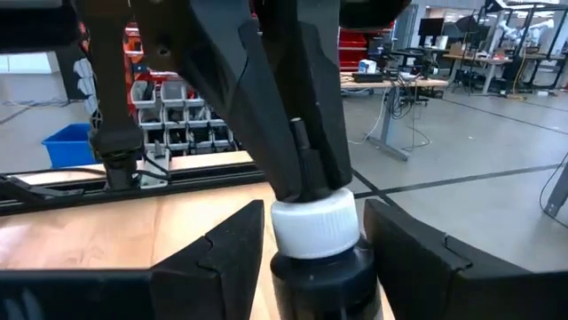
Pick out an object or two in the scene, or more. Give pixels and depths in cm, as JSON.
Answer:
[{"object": "small dark bottle", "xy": [312, 258], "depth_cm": 8.1}]

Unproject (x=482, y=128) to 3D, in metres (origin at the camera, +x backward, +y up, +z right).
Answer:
(-3.871, 0.446, 2.684)

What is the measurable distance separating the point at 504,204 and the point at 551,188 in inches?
25.93

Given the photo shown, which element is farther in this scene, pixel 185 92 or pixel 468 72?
pixel 468 72

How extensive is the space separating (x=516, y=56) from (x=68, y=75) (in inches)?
283.90

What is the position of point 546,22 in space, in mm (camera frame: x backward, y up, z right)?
(-4949, 2406, 4535)

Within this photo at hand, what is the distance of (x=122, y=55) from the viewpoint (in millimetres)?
423

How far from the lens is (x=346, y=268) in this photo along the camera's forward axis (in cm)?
8.0

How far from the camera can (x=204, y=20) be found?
7.7 cm

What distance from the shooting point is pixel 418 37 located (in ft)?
15.824

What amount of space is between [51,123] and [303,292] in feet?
13.642

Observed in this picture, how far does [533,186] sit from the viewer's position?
245.0cm

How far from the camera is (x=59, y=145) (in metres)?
1.895

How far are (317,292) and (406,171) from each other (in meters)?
2.789

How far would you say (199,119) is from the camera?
208.4 cm

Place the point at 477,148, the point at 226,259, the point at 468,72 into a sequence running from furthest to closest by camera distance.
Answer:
the point at 468,72, the point at 477,148, the point at 226,259

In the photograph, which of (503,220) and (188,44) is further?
(503,220)

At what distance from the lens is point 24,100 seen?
151.54 inches
